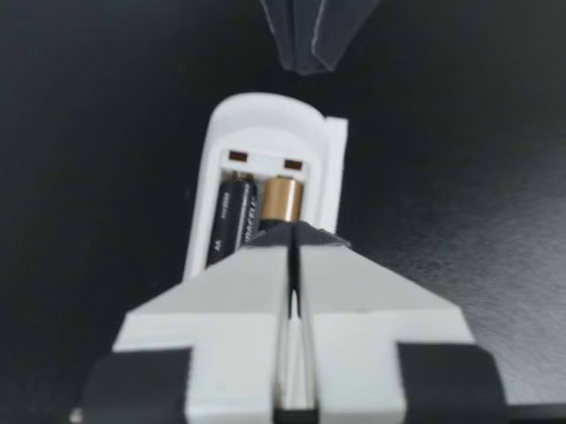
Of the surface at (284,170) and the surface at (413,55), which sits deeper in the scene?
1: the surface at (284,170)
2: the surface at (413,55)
2

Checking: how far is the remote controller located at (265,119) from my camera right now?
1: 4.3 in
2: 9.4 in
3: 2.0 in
2

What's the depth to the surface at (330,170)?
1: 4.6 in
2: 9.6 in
2

